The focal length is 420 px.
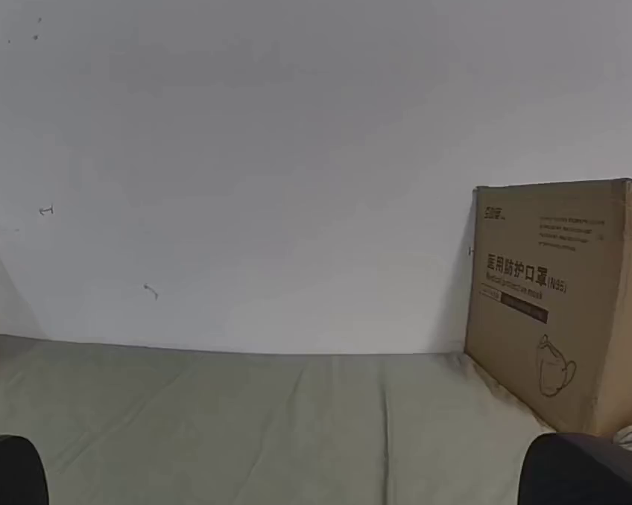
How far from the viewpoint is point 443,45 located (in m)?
1.117

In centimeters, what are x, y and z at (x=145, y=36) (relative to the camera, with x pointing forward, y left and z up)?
(103.6, 47.6, 61.6)

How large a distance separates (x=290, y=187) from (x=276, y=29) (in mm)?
452

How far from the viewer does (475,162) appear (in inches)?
45.84

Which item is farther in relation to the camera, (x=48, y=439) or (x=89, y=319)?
(x=89, y=319)

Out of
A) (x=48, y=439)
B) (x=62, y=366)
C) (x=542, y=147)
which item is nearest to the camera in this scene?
(x=48, y=439)

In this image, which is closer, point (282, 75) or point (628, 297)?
point (628, 297)

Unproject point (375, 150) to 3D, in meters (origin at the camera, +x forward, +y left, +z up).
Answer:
(1.141, -0.168, 0.279)

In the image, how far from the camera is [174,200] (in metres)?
1.100

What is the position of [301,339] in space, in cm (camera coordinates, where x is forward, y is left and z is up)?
(117.6, 3.9, -24.5)

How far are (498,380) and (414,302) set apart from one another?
1.086 feet

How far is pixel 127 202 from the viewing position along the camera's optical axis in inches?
42.75

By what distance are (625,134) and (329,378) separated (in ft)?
4.086

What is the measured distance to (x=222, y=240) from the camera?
3.692 ft

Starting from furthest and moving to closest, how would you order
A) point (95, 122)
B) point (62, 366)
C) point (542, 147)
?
point (542, 147) > point (95, 122) > point (62, 366)

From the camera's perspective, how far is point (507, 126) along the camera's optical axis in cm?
115.0

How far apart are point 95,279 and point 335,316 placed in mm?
696

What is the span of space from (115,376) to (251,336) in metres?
0.398

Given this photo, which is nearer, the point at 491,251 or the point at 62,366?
the point at 62,366

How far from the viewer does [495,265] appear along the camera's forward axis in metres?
1.073

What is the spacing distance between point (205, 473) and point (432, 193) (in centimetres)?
92.5

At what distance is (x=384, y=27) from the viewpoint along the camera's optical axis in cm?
109.9

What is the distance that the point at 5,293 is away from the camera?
42.17 inches
